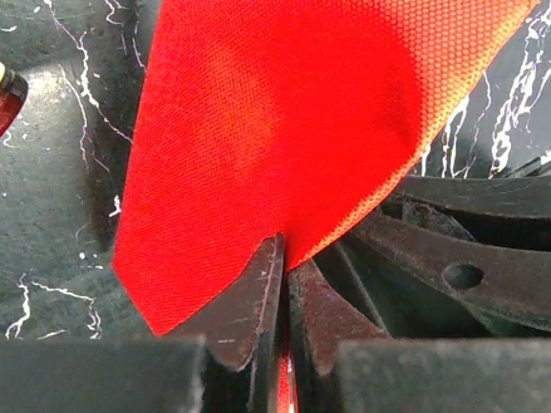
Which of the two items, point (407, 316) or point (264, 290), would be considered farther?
point (407, 316)

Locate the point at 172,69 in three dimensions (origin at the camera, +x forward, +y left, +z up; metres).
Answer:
(0.155, 0.032, 0.043)

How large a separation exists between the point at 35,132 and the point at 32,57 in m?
0.034

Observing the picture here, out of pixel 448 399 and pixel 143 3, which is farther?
pixel 143 3

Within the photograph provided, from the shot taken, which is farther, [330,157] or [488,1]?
[330,157]

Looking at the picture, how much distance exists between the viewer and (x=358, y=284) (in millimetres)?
143

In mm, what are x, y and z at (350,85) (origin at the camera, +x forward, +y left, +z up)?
(114, -18, 28)

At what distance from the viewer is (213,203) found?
157mm

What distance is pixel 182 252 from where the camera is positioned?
174 millimetres

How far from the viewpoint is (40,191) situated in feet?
0.771

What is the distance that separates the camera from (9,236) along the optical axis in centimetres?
23.7

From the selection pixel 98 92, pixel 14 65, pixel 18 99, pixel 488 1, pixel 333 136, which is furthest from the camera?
pixel 98 92

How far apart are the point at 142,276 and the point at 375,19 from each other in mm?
133

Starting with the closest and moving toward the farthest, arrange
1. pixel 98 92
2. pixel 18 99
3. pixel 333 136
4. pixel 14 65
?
pixel 333 136
pixel 18 99
pixel 14 65
pixel 98 92

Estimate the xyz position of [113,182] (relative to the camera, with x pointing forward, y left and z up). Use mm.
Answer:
(252, 82, 12)

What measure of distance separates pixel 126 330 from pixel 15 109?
0.552 feet

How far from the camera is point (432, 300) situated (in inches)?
4.86

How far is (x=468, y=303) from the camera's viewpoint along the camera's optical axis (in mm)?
115

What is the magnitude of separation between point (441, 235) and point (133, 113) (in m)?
0.165

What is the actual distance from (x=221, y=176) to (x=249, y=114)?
2.3 centimetres

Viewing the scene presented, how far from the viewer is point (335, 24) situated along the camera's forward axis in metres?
0.113

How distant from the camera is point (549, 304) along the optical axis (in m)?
0.101

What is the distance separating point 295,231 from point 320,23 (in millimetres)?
53
